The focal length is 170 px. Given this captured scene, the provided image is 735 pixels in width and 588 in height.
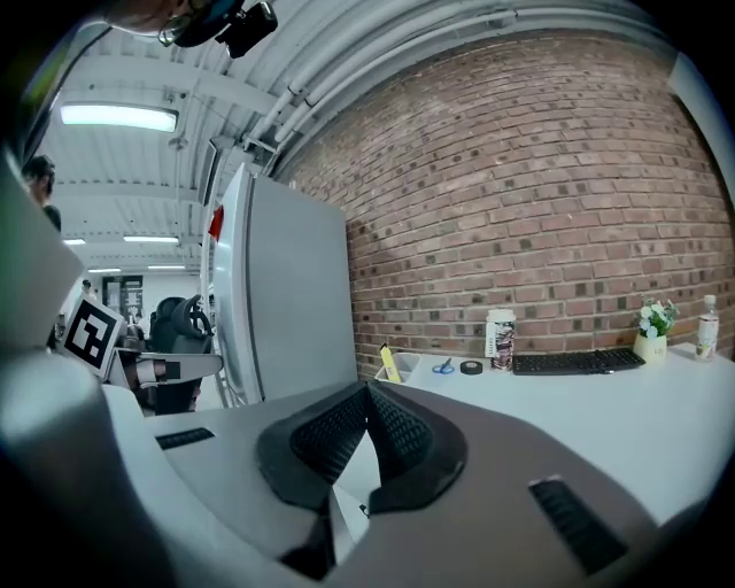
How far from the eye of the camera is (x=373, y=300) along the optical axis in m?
0.865

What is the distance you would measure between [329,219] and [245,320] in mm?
579

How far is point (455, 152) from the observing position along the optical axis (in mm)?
571

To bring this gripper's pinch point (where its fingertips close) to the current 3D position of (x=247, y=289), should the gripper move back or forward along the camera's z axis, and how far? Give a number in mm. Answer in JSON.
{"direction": "forward", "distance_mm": 372}

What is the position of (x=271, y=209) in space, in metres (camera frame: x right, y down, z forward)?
(-0.354, -0.312, 0.551)

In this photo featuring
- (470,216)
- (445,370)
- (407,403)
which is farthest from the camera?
(470,216)

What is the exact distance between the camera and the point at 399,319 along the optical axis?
30.74 inches

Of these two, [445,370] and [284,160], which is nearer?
[445,370]

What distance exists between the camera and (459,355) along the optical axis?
0.616m

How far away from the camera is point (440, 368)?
528 millimetres

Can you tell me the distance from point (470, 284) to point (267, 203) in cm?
80.3

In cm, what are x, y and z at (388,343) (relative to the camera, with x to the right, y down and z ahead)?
(9.9, 24.0, 81.8)

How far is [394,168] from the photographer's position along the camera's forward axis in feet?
2.483

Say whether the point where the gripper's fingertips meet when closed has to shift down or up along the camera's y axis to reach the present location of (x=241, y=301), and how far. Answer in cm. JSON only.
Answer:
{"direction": "up", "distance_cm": 3.2}

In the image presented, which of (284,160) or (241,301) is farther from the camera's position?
(284,160)

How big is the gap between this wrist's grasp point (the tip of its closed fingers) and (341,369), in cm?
74.4

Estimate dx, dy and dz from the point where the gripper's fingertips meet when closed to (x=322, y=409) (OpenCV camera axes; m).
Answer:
(-0.014, 0.000, -0.036)

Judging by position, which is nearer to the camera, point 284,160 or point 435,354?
point 435,354

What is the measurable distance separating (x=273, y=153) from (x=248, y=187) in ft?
4.557

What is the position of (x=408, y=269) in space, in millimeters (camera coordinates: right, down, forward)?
(175, -111, 744)

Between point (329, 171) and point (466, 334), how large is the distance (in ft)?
4.267

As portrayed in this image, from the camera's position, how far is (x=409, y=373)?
1.383 ft

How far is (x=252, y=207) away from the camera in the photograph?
0.491 metres

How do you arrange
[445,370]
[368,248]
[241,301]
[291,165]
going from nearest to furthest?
1. [241,301]
2. [445,370]
3. [368,248]
4. [291,165]

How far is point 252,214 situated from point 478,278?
2.713 ft

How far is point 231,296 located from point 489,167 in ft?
3.319

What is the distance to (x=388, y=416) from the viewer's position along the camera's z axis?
0.262 ft
